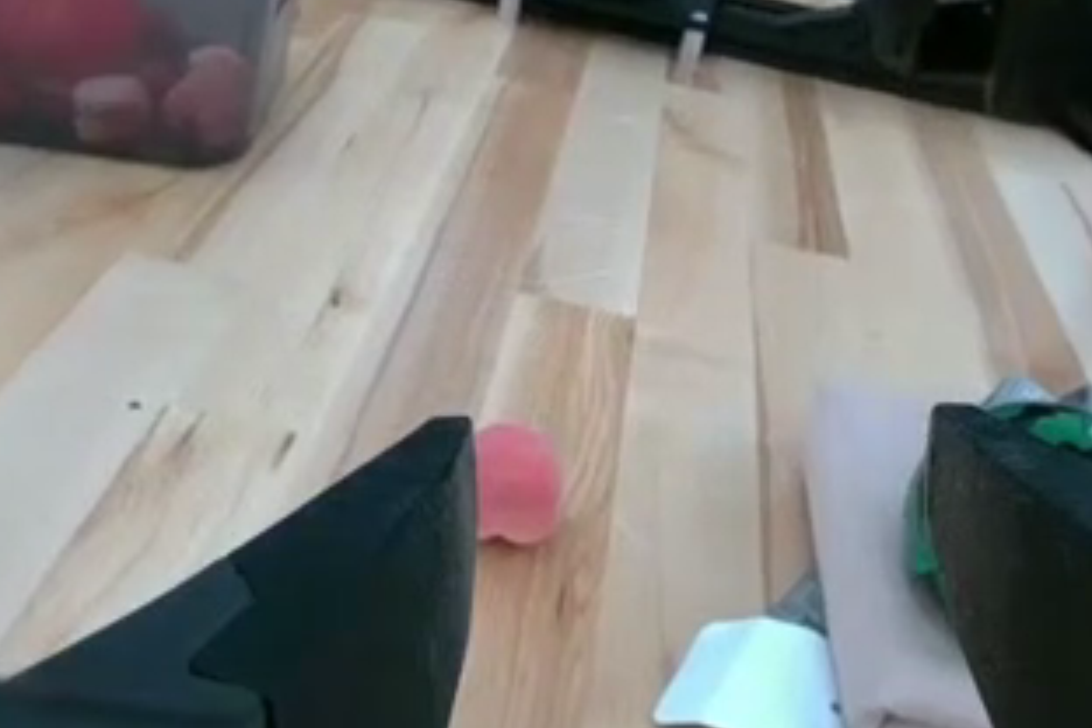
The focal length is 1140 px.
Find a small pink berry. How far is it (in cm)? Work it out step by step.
Position in the image: (516, 481)
Edge pixels: (516, 421), (521, 547)
Size in pixels = √((521 - 516)² + (547 - 421)²) = 126 px
True size ≈ 3.3 cm
Depth = focal length × true size / size in pixels = 1140 × 3.3 / 126 = 29.9 cm
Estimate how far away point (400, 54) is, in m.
0.581
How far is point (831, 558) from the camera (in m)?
0.289
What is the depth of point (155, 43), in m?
0.411
